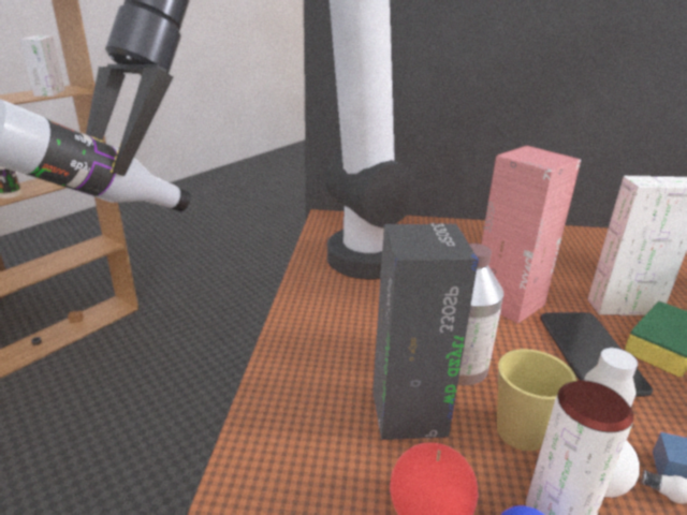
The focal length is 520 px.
Q: Looking at this photo, what's the depth of the bottle at <77, 161>? Answer in centimeters. Answer in JSON.
A: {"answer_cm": 52.8}
Q: Is the bulb at <667, 485> less than 60 cm out from the lens? Answer in JSON.
A: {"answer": true}
Q: How far off is the box at <527, 224> from whoever took this picture? Answer in centimeters. Answer in JSON.
A: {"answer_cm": 64.7}
Q: From the camera's viewpoint, is the surface at <586, 413> closer in than the cup at <522, 407>? Answer in JSON.
A: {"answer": true}
Q: Give me the range from the camera to the surface at <452, 268>. Answer in centimeters. Answer in JSON.
A: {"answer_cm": 43.1}
Q: What depth would a depth sensor at the camera report for the surface at <379, 340>? Answer in centimeters. Answer in JSON.
A: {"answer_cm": 52.4}
Q: I want the one farther from the camera, the surface at <303, 465> or the surface at <212, 385>. Answer in JSON.
A: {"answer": "surface at <212, 385>"}
